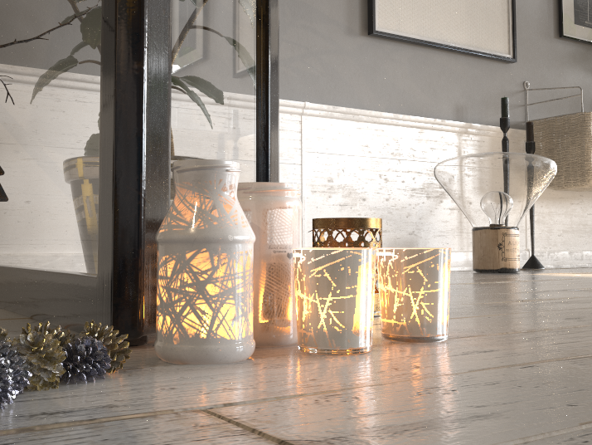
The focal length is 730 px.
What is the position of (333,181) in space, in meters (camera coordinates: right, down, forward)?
(0.13, -0.15, 2.63)

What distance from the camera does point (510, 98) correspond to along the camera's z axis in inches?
126

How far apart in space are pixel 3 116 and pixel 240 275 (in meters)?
0.77

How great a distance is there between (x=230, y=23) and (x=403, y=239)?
184 cm

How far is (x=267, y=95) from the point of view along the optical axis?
4.19 feet

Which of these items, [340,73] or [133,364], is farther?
[340,73]

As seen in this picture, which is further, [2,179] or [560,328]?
[2,179]

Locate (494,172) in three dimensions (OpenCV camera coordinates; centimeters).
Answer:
(68, -17, 253)

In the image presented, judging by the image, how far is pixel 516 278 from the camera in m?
2.26

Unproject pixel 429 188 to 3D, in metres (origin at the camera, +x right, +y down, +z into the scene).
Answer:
(0.52, -0.14, 2.90)

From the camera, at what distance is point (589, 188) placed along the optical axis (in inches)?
124

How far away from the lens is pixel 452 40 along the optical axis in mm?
2969

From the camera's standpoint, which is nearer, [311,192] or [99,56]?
[99,56]

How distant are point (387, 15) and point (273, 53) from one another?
62.6 inches

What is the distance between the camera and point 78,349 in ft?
1.79

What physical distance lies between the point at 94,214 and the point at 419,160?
2172 mm

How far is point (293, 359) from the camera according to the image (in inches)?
26.3

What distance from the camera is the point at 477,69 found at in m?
3.09

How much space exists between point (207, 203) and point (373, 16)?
224 cm

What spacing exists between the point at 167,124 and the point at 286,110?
1.74m

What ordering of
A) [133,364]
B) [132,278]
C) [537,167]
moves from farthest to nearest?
[537,167] → [132,278] → [133,364]

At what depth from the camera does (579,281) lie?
208 cm

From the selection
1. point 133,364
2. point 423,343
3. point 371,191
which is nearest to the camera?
point 133,364
